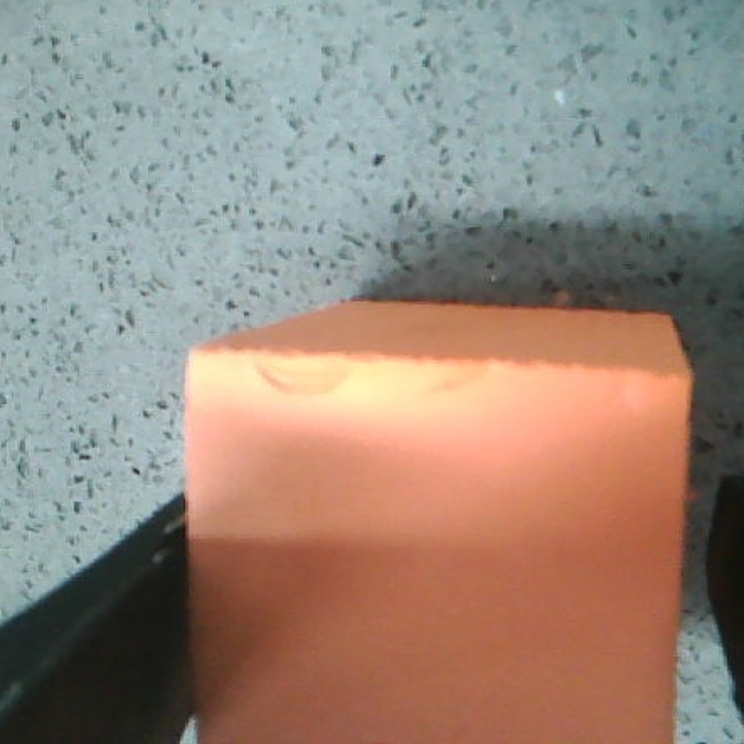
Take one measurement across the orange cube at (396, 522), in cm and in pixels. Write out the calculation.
True size ≈ 5.8 cm
Edges: (189, 522), (684, 522)
Apparent size = 684 − 189 = 495 px
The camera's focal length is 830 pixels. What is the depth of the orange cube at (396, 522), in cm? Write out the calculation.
Distance = focal length × true size ÷ apparent size = 830 × 5.8 ÷ 495 = 9.7 cm
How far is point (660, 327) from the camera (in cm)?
12.9
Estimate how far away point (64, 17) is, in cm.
16.3
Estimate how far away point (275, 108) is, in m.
0.157
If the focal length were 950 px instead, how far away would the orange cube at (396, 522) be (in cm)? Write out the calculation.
Distance = focal length × true size ÷ apparent size = 950 × 5.8 ÷ 495 = 11.1 cm
